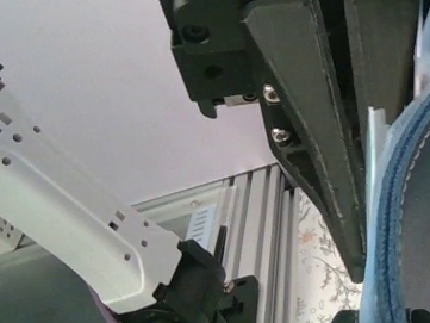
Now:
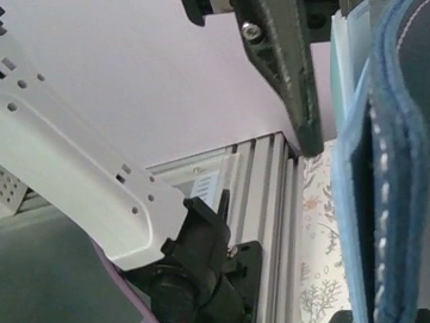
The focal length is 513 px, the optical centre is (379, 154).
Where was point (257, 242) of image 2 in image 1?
[254, 277]
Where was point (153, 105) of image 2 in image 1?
[150, 140]
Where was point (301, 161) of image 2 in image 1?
[297, 193]
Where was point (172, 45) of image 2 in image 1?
[168, 82]
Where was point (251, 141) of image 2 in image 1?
[248, 173]
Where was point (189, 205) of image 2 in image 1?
[183, 248]
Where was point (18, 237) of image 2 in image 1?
[17, 273]
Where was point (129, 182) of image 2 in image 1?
[122, 229]
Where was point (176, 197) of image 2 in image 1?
[170, 240]
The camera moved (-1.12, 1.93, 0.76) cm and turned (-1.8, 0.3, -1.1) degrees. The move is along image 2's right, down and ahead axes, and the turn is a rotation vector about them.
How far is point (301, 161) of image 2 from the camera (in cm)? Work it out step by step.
In image 1: (297, 193)
Lens distortion: small
With the camera's turn undone = (297, 193) rotated by (1.8, -0.3, 1.1) degrees = (294, 175)
Parallax in y = 175 - 161 = 14 px
Pixels from centre = 175 - 154 = 21 px
Depth = (focal length · move down - pixels from centre · move ahead) / parallax = (513 · 1.93 - 21 · 0.76) / 14 = (990.09 - 15.96) / 14 = 974.13 / 14 = 69.6 cm
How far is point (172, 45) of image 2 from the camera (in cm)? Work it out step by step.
In image 1: (168, 82)
Lens distortion: small
With the camera's turn undone = (168, 82) rotated by (1.8, -0.3, 1.1) degrees = (165, 61)
Parallax in y = 61 - 45 = 16 px
Pixels from centre = 61 - 154 = -93 px
Depth = (focal length · move down - pixels from centre · move ahead) / parallax = (513 · 1.93 - (-93) · 0.76) / 16 = (990.09 - (-70.68)) / 16 = 1060.77 / 16 = 66.3 cm
